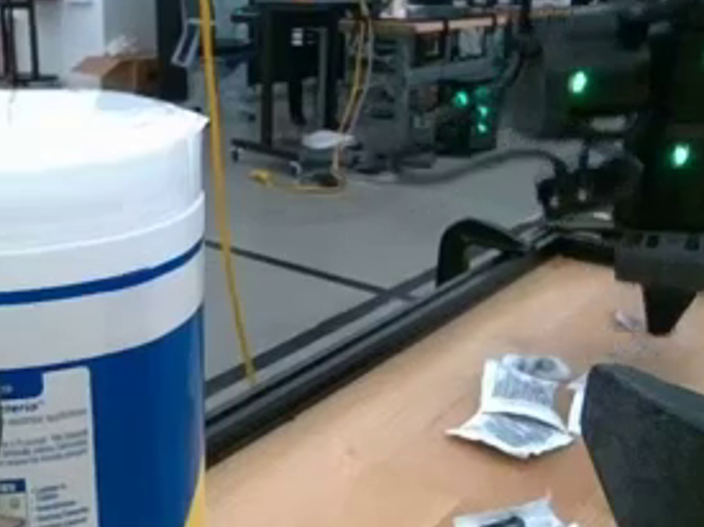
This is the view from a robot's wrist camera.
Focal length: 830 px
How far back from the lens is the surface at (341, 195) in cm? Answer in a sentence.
The camera is separated from the surface at (341, 195) by 415.9 centimetres.
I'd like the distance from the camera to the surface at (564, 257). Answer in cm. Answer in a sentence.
From the viewpoint of this photo, the surface at (564, 257) is 80.0 centimetres away.
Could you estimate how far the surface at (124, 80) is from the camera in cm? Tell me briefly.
The depth at the surface at (124, 80) is 581.0 centimetres.
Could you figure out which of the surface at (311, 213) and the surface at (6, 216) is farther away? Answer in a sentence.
Comparing how far the surface at (311, 213) and the surface at (6, 216) are from the camera, the farther is the surface at (311, 213).
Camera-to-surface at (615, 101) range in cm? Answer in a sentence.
From the viewpoint of this photo, the surface at (615, 101) is 49.9 centimetres away.
